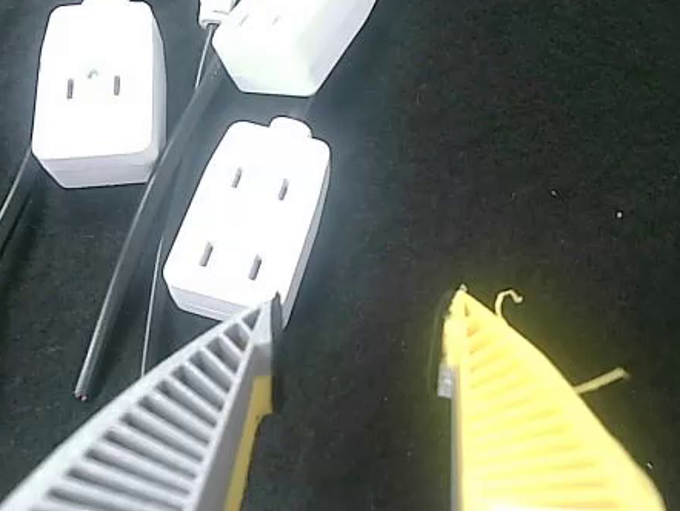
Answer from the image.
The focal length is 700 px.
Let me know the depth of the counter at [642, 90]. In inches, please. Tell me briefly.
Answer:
8.4 inches from the camera.
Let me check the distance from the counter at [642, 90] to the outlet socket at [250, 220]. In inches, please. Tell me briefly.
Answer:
They're about 5.2 inches apart.
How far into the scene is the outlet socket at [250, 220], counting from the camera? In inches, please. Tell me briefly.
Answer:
I'd say 6.4 inches.
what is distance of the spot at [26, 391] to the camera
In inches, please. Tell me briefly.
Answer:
6.7 inches from the camera.
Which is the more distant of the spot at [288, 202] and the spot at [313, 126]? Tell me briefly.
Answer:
Probably the spot at [313, 126].
